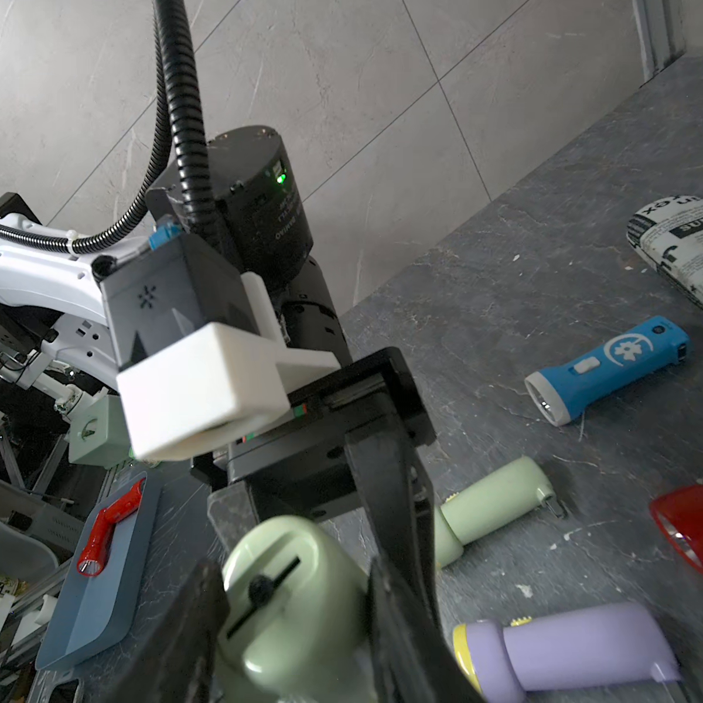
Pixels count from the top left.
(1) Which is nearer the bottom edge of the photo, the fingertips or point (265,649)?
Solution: point (265,649)
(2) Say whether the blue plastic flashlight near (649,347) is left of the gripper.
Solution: no
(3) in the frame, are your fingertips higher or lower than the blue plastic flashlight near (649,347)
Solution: lower
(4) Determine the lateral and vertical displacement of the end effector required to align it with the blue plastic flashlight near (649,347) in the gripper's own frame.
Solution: 0.283 meters to the right; 0.052 meters down
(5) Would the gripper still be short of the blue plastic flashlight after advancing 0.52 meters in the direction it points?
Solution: no
